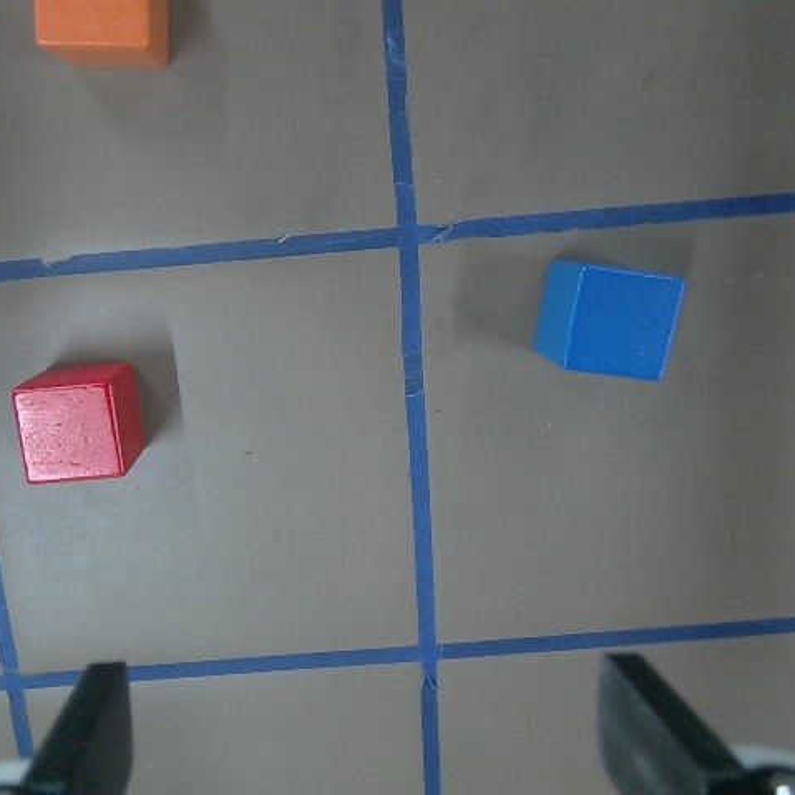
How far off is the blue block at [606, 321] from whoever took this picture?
The camera sees the blue block at [606, 321] at a depth of 353 millimeters.
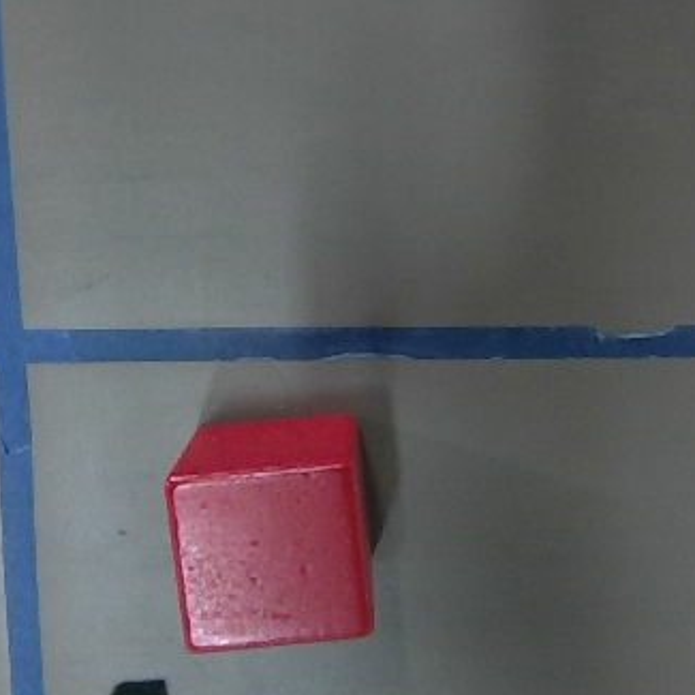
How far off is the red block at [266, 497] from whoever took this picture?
The camera sees the red block at [266, 497] at a depth of 249 millimeters.
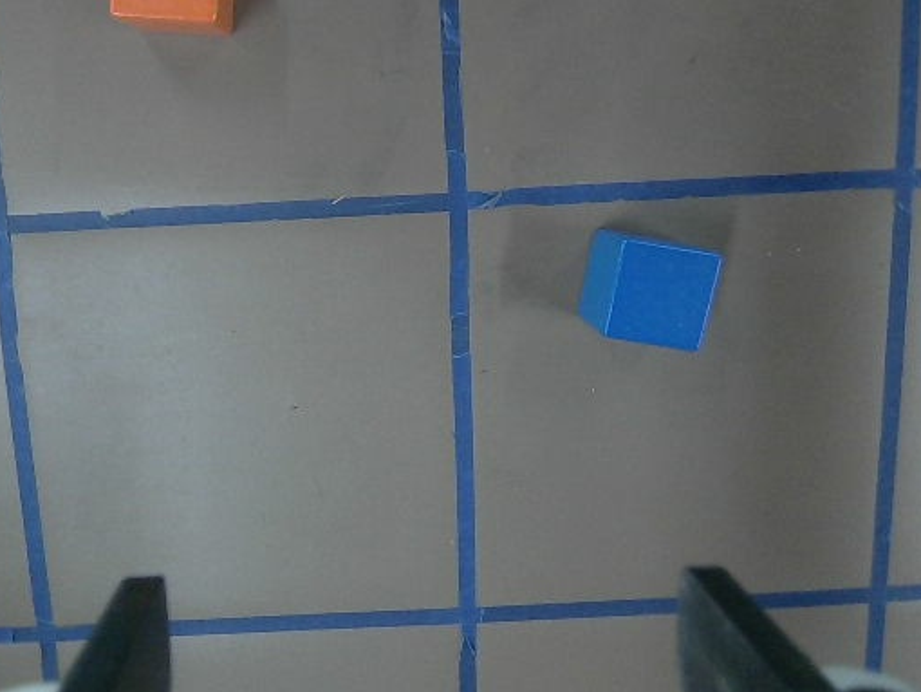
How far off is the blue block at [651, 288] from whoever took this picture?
The camera sees the blue block at [651, 288] at a depth of 398 millimeters.
